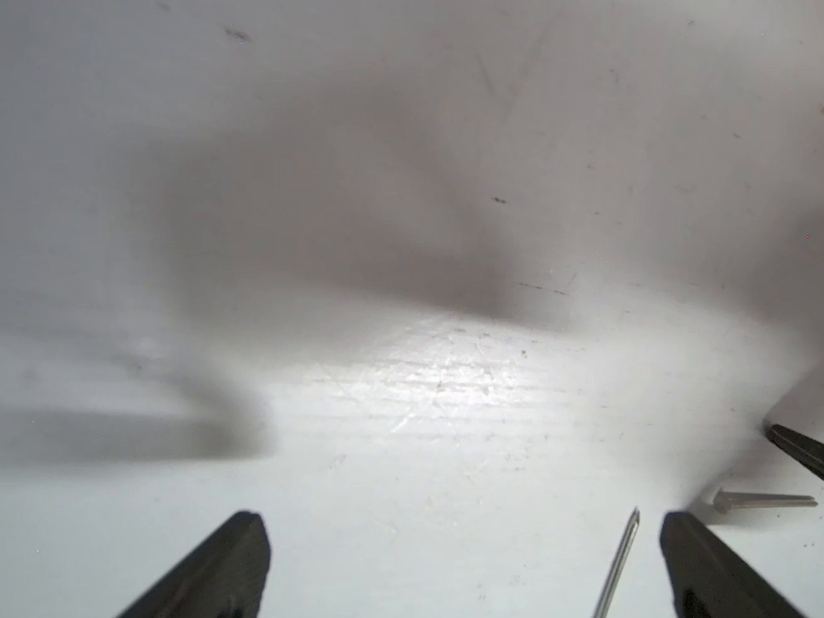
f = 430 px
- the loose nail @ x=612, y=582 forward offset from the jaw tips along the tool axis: 4.6 cm
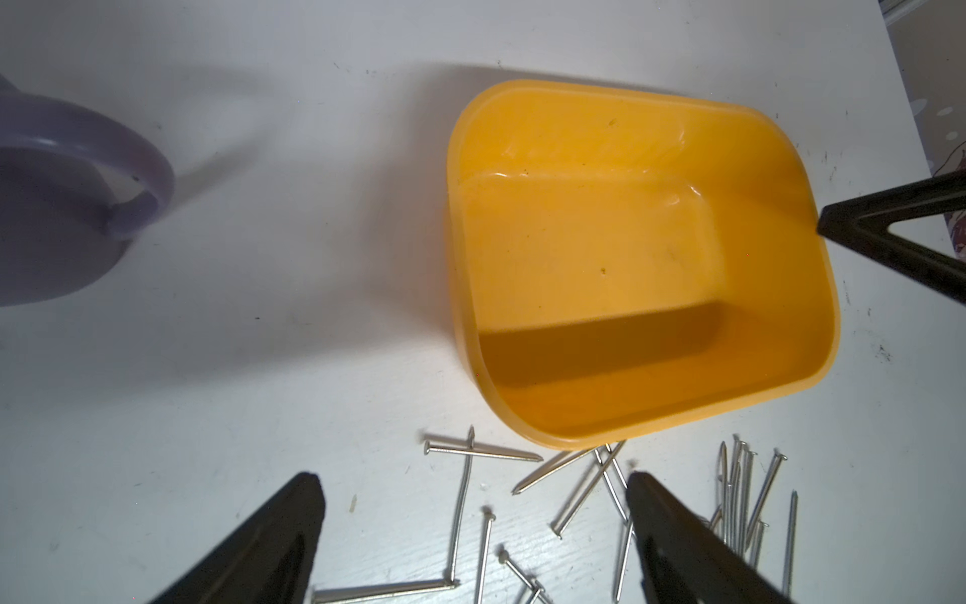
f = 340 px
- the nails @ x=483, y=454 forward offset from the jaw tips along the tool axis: 7.2 cm
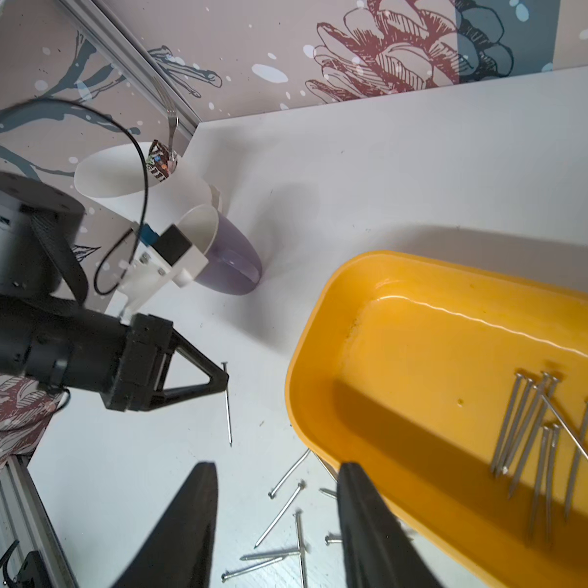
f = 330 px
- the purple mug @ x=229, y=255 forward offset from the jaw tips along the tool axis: 26.6 cm
